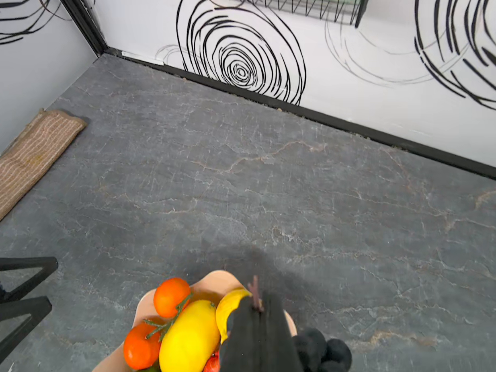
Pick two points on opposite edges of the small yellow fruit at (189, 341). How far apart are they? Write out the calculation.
True size ≈ 5.5 cm
Opposite edges: (169, 329), (212, 354)
Apparent size = √((212 − 169)² + (354 − 329)²) = 50 px
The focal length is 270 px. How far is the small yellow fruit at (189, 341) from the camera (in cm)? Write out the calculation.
Depth = focal length × true size ÷ apparent size = 270 × 5.5 ÷ 50 = 29.7 cm
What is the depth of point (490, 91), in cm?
39.9
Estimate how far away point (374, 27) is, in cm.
41.2
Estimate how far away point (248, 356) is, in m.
0.066
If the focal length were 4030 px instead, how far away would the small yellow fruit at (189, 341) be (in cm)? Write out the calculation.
Depth = focal length × true size ÷ apparent size = 4030 × 5.5 ÷ 50 = 443.3 cm
